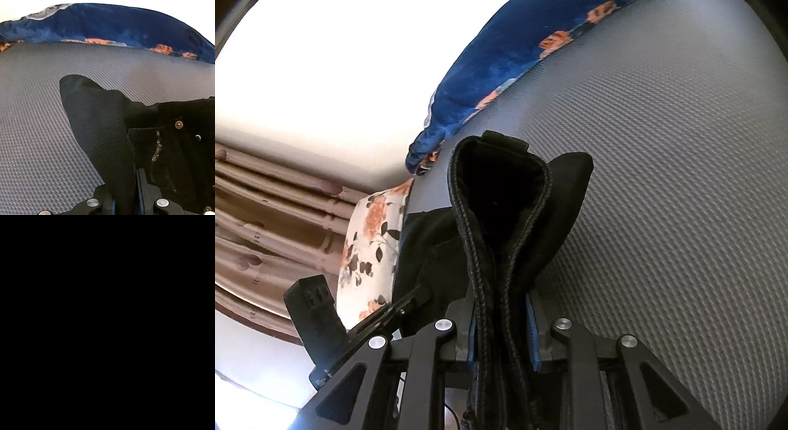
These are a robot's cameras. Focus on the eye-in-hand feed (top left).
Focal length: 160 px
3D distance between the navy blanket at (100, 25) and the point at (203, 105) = 313 mm
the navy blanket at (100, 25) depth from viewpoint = 353 mm
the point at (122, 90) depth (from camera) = 296 mm
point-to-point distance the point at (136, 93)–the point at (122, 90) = 27 mm
